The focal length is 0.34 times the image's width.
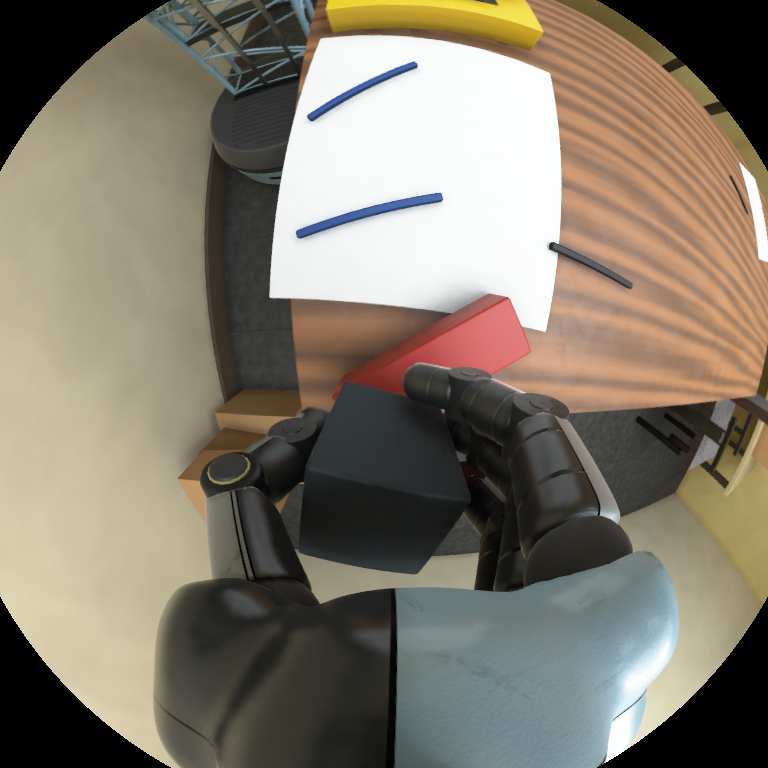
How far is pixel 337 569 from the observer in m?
1.459

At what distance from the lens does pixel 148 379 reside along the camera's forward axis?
0.588 m

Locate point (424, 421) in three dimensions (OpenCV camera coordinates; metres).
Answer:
(0.021, 0.019, 0.132)

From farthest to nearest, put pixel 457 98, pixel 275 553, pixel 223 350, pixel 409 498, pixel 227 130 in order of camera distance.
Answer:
pixel 223 350
pixel 227 130
pixel 457 98
pixel 409 498
pixel 275 553

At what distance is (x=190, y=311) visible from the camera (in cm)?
77.4

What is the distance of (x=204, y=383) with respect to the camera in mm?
888

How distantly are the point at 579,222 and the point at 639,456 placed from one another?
2.102m

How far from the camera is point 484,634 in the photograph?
18mm

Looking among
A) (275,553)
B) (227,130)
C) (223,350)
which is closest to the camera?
(275,553)

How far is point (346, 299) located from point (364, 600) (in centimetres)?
22.3

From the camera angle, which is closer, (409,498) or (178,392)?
(409,498)

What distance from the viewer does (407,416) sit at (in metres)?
0.133

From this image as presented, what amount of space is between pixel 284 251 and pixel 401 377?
0.508 feet

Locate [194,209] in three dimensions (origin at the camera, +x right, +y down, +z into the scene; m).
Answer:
(-0.720, -0.663, 0.666)

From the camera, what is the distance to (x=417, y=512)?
87mm

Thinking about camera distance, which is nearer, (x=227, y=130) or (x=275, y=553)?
(x=275, y=553)

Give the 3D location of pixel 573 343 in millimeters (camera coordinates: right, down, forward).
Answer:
(202, -43, 230)

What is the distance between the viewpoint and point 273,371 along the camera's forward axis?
1.098 metres

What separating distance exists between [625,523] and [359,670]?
284.5cm

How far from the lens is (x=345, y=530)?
9.3 cm

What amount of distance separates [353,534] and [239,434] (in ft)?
3.204

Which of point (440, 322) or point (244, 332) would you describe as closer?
point (440, 322)

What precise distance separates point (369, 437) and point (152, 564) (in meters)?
0.979
